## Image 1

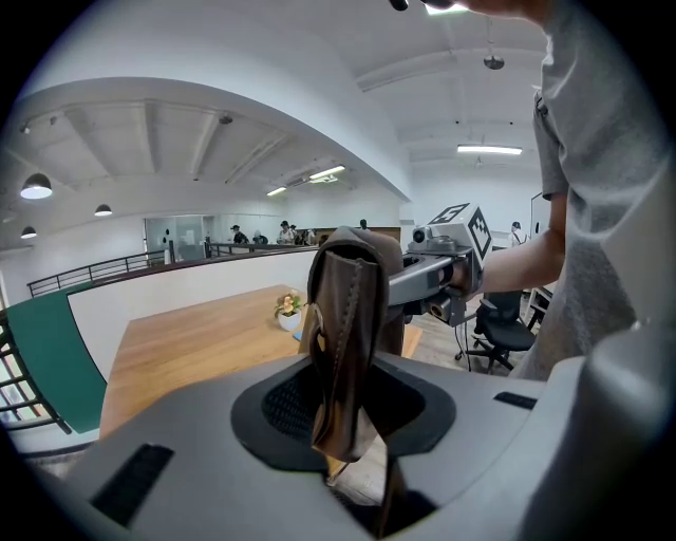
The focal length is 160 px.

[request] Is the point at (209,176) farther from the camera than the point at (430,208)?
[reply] yes
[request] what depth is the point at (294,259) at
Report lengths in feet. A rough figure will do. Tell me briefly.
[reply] The scene depth at the point at (294,259) is 4 ft.
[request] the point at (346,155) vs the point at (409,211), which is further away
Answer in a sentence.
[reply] Checking the point at (346,155) against the point at (409,211), the farther from the camera turns out to be the point at (409,211).
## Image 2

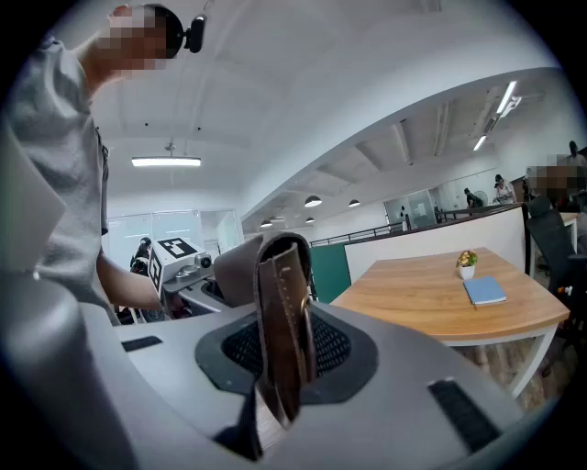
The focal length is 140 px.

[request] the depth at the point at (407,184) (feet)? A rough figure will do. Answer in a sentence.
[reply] The distance from the camera to the point at (407,184) comes out to 16 ft.
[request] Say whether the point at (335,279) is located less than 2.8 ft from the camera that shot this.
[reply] no
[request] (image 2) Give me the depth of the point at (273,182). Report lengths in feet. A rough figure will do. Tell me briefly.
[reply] The scene depth at the point at (273,182) is 8 ft.
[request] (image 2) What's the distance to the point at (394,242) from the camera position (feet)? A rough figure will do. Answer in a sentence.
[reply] The point at (394,242) has a depth from the camera of 4 ft.
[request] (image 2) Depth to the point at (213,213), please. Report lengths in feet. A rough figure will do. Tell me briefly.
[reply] The scene depth at the point at (213,213) is 11 ft.
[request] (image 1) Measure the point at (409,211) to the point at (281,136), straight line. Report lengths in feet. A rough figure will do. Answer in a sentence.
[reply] The segment joining the point at (409,211) and the point at (281,136) has a length of 12 ft.
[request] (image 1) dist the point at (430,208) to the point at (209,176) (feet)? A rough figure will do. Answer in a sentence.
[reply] The distance of the point at (430,208) from the point at (209,176) is about 23 ft.
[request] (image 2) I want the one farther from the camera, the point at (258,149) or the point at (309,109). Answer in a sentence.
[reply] As for the point at (258,149) and the point at (309,109), the farther away is the point at (258,149).
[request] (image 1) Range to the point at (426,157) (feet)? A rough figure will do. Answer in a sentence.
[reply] From the look of it, the point at (426,157) is 10 ft from the camera.
